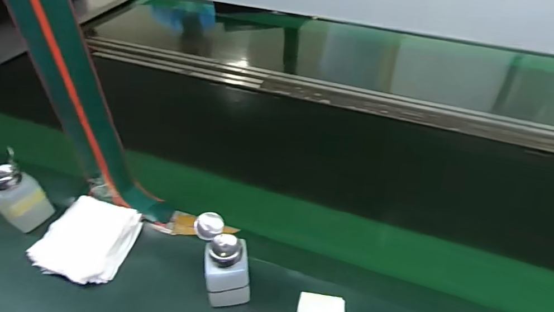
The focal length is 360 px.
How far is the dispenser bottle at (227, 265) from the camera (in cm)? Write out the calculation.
Edge pixels: (223, 233), (229, 306)
Physical size ≈ 9.1 cm
Apparent size = sqrt((229 - 223)^2 + (306 - 233)^2) = 73 px
Depth = focal length * physical size / apparent size = 360 * 9.1 / 73 = 44.9 cm
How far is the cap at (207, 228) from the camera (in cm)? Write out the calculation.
Edge pixels: (193, 226), (224, 226)
Physical size ≈ 3.8 cm
Apparent size = 224 - 193 = 31 px
Depth = focal length * physical size / apparent size = 360 * 3.8 / 31 = 44.1 cm
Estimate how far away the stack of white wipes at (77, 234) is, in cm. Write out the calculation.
Edge pixels: (27, 255), (141, 215)
Physical size ≈ 17.4 cm
Apparent size = sqrt((141 - 27)^2 + (255 - 215)^2) = 121 px
Depth = focal length * physical size / apparent size = 360 * 17.4 / 121 = 51.8 cm
